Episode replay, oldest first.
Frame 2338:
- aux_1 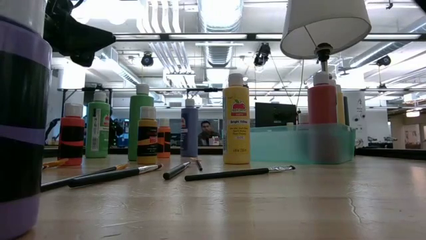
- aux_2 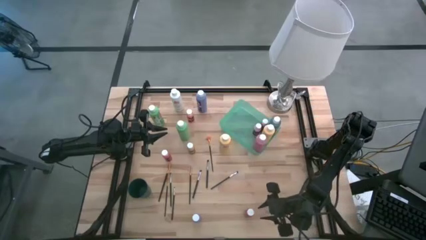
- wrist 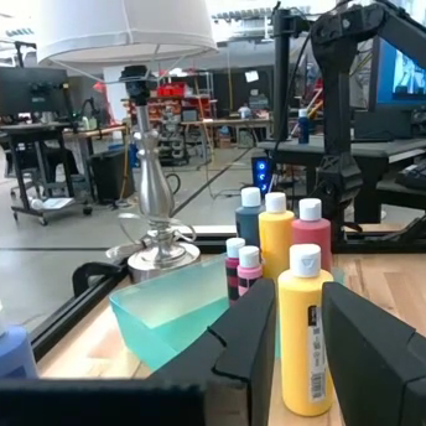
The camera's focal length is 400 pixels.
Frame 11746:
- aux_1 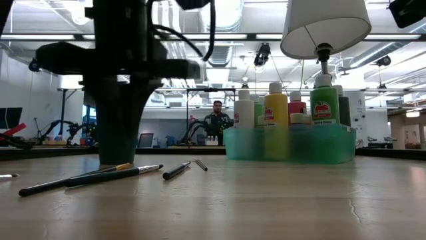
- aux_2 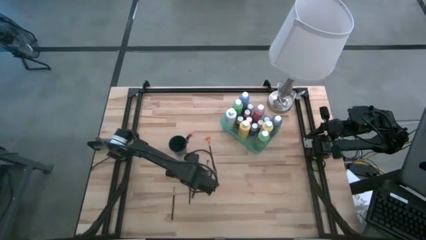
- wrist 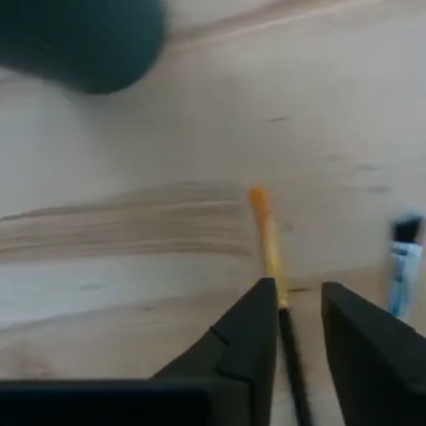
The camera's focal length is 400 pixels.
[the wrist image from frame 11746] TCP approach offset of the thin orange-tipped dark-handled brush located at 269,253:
4.3 cm
